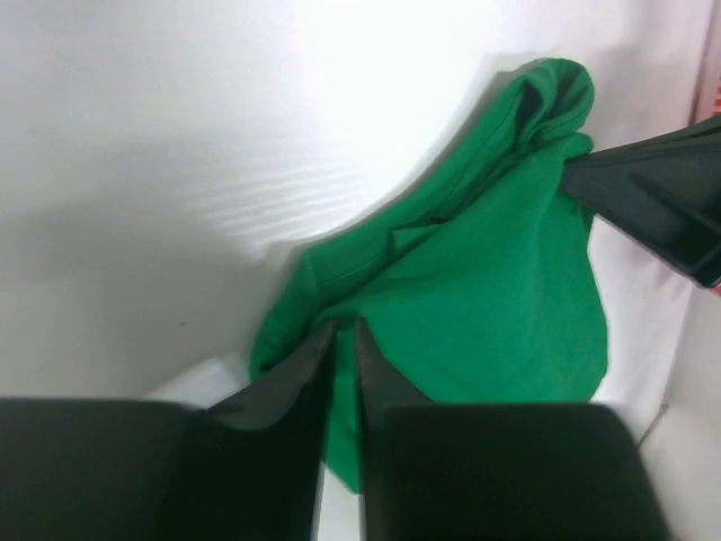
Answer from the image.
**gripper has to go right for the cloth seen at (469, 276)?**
yes

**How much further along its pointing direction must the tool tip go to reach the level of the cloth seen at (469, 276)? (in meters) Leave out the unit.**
0.031

